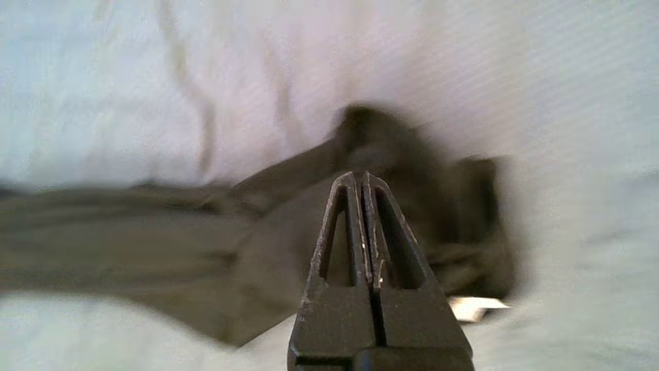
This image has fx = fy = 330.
Operator: Tell me the distance from the viewpoint to the garment at (154, 248). In inches, please. Roughly is fine. Answer in a sentence.
Robot: The depth is 11 inches.
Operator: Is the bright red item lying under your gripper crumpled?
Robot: It's crumpled, but dark grey-brown, not red.
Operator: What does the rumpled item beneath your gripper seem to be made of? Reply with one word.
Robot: Fabric
Operator: Is point (559, 33) nearer the camera than point (137, 31) is?
Robot: Yes.
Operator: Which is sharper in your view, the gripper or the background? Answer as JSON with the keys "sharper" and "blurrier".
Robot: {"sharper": "gripper", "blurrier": "background"}
